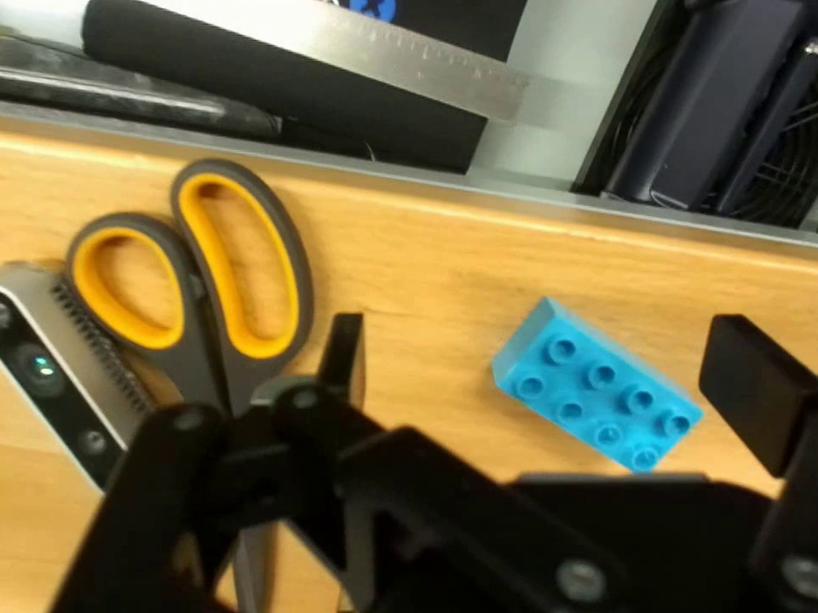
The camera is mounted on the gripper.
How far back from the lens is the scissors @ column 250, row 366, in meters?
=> 0.218 m
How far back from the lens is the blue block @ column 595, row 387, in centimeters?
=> 21.1 cm
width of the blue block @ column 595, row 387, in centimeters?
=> 3.5 cm
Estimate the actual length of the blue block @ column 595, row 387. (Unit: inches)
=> 2.8 in
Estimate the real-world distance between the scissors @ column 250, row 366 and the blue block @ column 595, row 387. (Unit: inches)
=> 4.7 in
